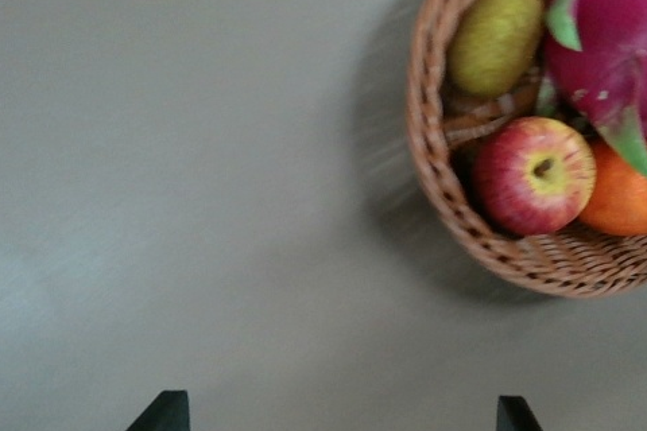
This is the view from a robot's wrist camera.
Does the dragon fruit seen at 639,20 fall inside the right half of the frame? Yes.
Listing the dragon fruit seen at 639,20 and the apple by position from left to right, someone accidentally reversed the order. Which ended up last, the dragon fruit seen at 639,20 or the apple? The apple.
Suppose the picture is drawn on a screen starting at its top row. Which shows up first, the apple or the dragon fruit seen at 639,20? The dragon fruit.
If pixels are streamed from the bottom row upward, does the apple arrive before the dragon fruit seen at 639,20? Yes.
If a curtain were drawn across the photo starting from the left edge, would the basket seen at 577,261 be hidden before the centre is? No.
